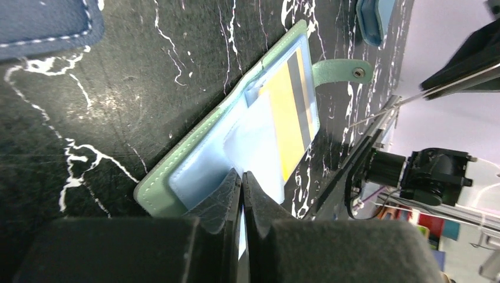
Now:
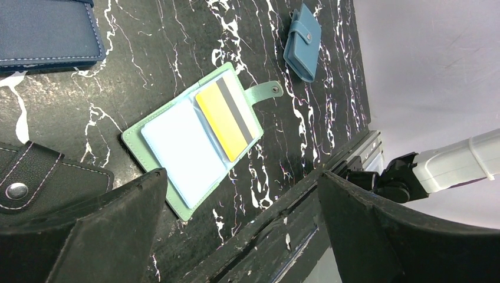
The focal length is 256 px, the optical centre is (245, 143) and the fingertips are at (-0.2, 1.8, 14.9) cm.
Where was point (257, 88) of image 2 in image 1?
[329, 67]
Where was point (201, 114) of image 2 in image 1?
[267, 128]
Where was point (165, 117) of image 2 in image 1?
[212, 139]
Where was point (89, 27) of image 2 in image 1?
out of view
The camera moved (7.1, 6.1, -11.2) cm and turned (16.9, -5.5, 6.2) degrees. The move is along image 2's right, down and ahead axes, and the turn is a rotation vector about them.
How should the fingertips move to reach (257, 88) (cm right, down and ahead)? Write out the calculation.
Match in image 1: (329, 67)
Lens distortion: small
Without the rotation = (329, 67) rotated by (-16.9, 5.5, -6.2) degrees = (348, 134)
Shift in x = 348 - 257 = 91 px
Pixels from centre = 348 - 245 = 103 px
Depth = (focal length · move right - pixels from centre · move ahead) / shift = (256 · 7.1 - 103 · (-11.2)) / 91 = (1817.6 - (-1153.6)) / 91 = 2971.2 / 91 = 32.7 cm
Right of the camera = (x - centre x) · depth / focal length = (257 - 245) · 32.7 / 256 = 1.5 cm
Down from the camera = (y - centre y) · depth / focal length = (88 - 143) · 32.7 / 256 = -7.0 cm
From the fingertips = (right, down, depth) - fingertips = (1.5, -7.0, 32.7) - (-0.2, 1.8, 14.9) = (1.7, -8.8, 17.8) cm
Would the fingertips close on that exact spot? no
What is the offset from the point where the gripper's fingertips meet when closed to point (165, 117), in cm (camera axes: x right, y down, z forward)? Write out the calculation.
Match in image 1: (212, 139)
Lens distortion: small
Without the rotation = (212, 139) rotated by (-16.9, 5.5, -6.2) degrees = (240, 218)
Shift in y = 218 - 117 = 101 px
Pixels from centre = 218 - 143 = 75 px
Depth = (focal length · move down - pixels from centre · move ahead) / shift = (256 · 6.1 - 75 · (-11.2)) / 101 = (1561.6 - (-840)) / 101 = 2401.6 / 101 = 23.8 cm
Right of the camera = (x - centre x) · depth / focal length = (165 - 245) · 23.8 / 256 = -7.4 cm
Down from the camera = (y - centre y) · depth / focal length = (117 - 143) · 23.8 / 256 = -2.4 cm
From the fingertips = (right, down, depth) - fingertips = (-7.4, -2.4, 23.8) - (-0.2, 1.8, 14.9) = (-7.2, -4.2, 8.9) cm
Would the fingertips close on that exact spot? no
